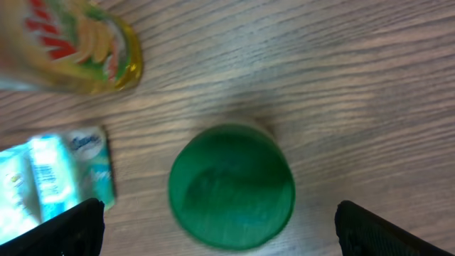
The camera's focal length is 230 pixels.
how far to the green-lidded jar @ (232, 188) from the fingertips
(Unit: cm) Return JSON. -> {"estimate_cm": 2.0}
